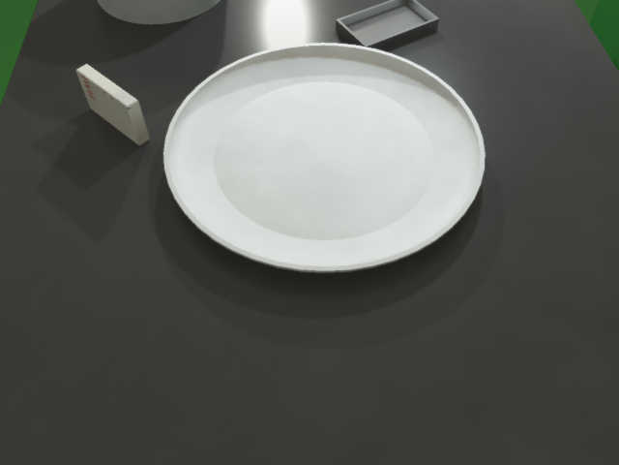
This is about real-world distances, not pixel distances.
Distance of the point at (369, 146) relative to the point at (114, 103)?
19.8 centimetres
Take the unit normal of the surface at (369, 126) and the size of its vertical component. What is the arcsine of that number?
90 deg
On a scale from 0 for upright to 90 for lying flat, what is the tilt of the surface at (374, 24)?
90 deg
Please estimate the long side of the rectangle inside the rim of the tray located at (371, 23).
7.8 centimetres
